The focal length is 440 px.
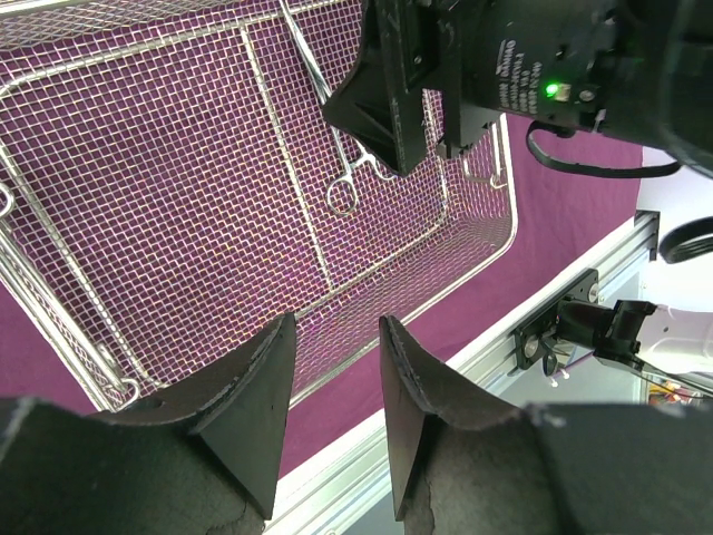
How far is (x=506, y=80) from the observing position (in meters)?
0.186

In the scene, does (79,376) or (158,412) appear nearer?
(158,412)

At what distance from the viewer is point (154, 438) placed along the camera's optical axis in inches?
1.79

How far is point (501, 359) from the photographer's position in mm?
563

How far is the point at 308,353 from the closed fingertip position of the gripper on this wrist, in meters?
0.193

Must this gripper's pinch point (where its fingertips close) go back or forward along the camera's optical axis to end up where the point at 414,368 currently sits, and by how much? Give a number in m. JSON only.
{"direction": "back", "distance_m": 0.054}

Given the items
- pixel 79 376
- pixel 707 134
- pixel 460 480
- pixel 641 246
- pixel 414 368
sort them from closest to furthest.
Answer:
pixel 460 480, pixel 414 368, pixel 707 134, pixel 79 376, pixel 641 246

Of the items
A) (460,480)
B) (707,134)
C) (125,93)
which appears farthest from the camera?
(125,93)

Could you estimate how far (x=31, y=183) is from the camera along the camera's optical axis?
237 mm

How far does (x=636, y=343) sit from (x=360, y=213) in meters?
0.364

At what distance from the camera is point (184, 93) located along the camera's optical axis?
27.2 cm

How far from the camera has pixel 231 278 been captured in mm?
316

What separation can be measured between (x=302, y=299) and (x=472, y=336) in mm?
241

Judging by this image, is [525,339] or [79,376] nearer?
[79,376]

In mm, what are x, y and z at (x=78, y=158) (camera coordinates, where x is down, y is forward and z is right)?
(-65, 247, -157)

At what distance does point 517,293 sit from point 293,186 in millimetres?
342

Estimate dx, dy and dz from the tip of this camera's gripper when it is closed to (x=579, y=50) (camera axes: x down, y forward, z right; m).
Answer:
(-0.101, 0.015, 0.090)

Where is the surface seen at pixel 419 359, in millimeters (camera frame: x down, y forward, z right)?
(20, 102, 15)

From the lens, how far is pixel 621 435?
0.031m

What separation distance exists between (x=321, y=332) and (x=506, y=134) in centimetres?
22.5

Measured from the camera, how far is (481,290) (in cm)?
49.9

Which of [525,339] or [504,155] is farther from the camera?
[525,339]

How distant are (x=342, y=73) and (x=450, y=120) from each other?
0.514 ft

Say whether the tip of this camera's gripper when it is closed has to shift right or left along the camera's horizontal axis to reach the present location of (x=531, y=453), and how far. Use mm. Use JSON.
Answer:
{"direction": "right", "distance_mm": 18}

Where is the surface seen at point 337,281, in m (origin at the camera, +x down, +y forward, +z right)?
(0.008, 0.374, -0.015)

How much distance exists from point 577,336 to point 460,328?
20.6 centimetres

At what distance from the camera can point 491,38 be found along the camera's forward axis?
0.594ft
